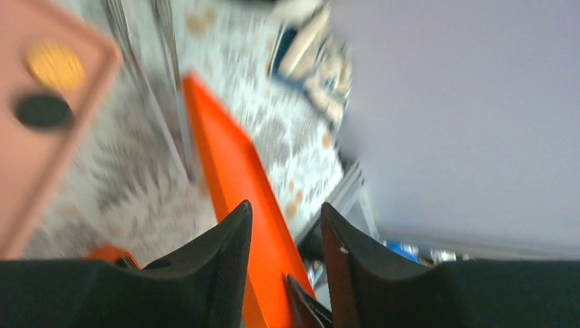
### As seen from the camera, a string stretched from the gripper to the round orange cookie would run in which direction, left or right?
left

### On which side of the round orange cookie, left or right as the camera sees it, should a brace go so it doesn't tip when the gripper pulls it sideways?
right

